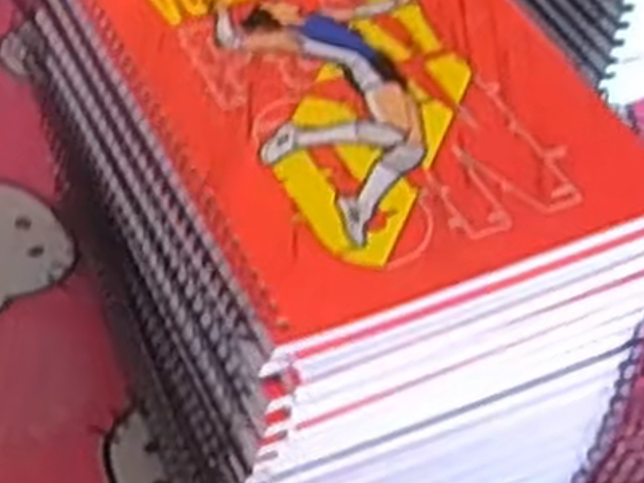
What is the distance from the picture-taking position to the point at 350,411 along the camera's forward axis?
1.238 ft

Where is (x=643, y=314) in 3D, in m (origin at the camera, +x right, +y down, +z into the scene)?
(0.112, 0.025, 0.423)

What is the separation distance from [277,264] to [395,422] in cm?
8.7

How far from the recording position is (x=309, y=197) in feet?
1.21

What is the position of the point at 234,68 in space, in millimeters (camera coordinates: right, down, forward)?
(-30, -59, 406)

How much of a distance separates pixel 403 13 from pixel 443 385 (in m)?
0.13

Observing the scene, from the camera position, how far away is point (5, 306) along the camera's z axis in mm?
560

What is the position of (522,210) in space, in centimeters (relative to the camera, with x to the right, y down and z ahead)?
(6.2, -1.0, 37.4)

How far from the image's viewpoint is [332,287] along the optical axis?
1.150 feet

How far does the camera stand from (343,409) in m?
0.37

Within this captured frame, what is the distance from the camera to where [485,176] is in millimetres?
384

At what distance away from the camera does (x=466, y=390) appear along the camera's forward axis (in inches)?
16.37

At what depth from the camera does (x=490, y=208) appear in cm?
37.4

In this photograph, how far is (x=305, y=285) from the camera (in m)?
0.35
